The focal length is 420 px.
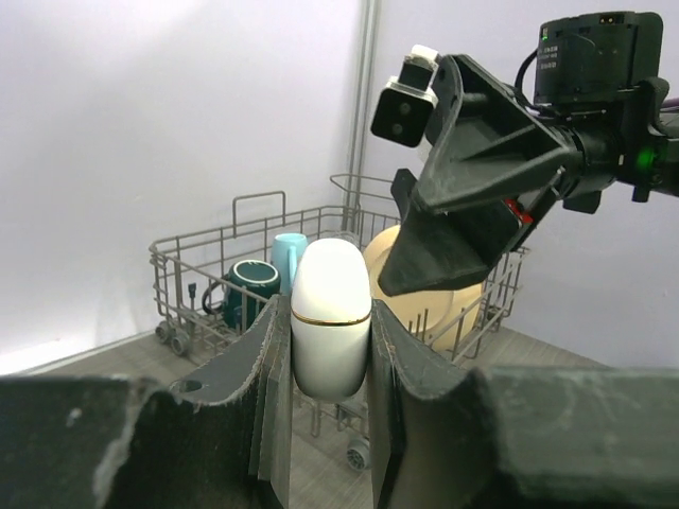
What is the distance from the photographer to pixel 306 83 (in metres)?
0.830

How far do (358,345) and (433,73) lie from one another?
0.839ft

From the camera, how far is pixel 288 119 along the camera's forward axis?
821 millimetres

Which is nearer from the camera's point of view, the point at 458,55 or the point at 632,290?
the point at 458,55

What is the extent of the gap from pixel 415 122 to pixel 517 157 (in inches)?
4.60

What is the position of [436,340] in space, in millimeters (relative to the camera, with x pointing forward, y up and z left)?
(591, -119, -136)

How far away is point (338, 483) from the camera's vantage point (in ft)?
1.440

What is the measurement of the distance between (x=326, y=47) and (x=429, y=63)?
0.626m

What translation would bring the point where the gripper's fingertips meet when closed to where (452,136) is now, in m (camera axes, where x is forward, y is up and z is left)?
(0.064, 0.080, -0.061)

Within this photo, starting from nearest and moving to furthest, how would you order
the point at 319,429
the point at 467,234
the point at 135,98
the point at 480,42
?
the point at 467,234
the point at 319,429
the point at 135,98
the point at 480,42

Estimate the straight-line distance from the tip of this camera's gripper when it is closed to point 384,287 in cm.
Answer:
8.5

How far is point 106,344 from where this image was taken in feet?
2.169

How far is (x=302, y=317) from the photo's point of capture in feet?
0.346

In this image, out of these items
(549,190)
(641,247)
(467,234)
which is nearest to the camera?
(549,190)

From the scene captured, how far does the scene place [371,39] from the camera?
0.918m

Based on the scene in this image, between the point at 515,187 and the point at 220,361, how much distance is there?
0.165 meters

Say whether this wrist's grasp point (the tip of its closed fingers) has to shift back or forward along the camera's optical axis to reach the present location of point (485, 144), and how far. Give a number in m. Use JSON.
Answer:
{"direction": "forward", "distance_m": 0.068}

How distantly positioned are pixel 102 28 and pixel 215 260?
39.1 centimetres

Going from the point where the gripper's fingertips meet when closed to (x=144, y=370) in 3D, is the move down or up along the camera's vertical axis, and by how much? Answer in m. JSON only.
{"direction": "down", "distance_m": 0.143}

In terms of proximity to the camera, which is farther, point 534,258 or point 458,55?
point 534,258

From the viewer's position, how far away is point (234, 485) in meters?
0.064

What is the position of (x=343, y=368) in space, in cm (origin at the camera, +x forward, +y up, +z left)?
(10.7, -2.9, -0.1)

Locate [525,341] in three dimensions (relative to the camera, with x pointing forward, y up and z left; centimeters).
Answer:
(77.5, -15.9, -34.6)

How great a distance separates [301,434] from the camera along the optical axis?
1.643 ft

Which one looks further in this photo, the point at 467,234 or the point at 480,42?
the point at 480,42

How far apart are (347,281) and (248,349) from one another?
0.029 m

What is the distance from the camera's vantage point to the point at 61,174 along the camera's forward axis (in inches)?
21.66
